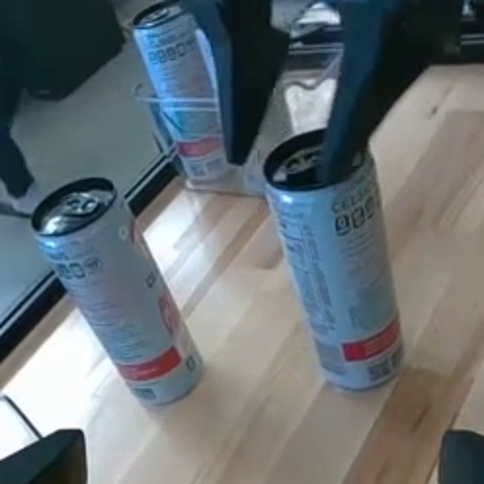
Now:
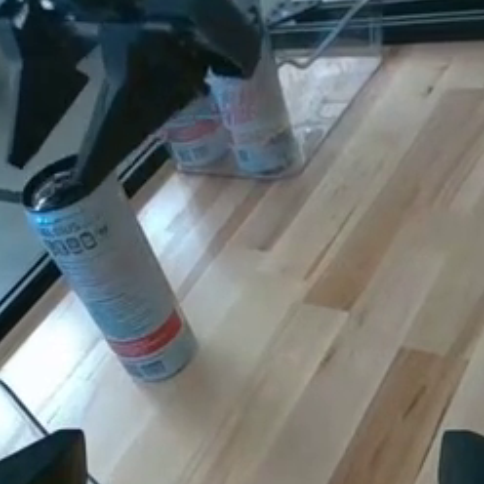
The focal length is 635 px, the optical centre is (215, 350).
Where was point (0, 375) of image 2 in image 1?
[6, 391]
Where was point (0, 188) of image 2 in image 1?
[8, 203]
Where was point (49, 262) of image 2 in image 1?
[55, 281]
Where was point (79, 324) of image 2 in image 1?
[83, 342]
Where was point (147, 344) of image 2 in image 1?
[152, 368]
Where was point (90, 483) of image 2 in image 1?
out of view
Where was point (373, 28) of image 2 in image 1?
hidden
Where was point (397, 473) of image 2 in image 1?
out of view
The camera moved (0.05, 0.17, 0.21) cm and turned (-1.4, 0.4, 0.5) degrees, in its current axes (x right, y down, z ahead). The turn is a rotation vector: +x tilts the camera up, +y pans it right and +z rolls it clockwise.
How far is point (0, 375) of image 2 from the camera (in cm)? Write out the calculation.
Same point in image 1: (6, 391)
Lens distortion: small
Corrected for the turn = (6, 391) rotated by (1.4, -0.4, -0.5) degrees = (2, 377)
Disparity in x = 2 - 0 = 2 px, too small to triangulate
Depth ≈ 51.8 cm
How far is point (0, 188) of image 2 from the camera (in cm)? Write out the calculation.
Same point in image 1: (8, 203)
Lens distortion: small
Corrected for the turn = (8, 203) rotated by (1.4, -0.4, -0.5) degrees = (0, 188)
Disparity in x = 0 - 0 = 0 px, too small to triangulate
Depth ≈ 287.9 cm
